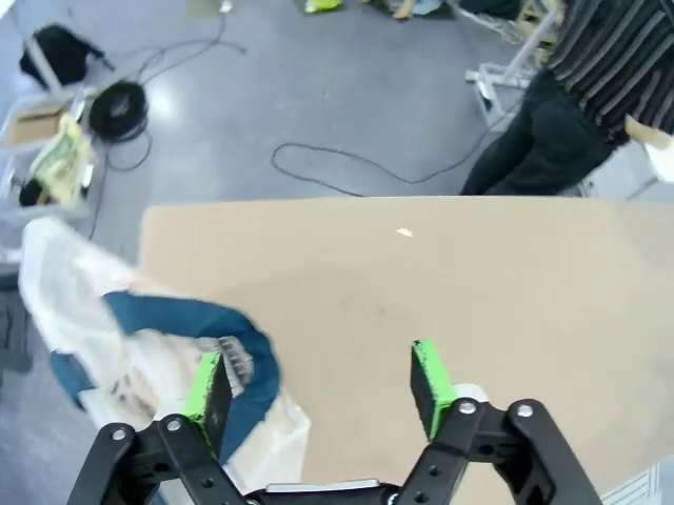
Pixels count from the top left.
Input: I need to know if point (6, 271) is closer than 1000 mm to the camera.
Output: no
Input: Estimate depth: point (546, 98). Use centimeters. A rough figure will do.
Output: 89 cm
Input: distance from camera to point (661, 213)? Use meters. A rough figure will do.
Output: 0.68 m
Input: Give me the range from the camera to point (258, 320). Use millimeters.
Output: 544 mm
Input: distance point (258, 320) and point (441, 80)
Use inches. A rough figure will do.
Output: 73 in
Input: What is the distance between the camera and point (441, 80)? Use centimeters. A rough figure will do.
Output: 190 cm
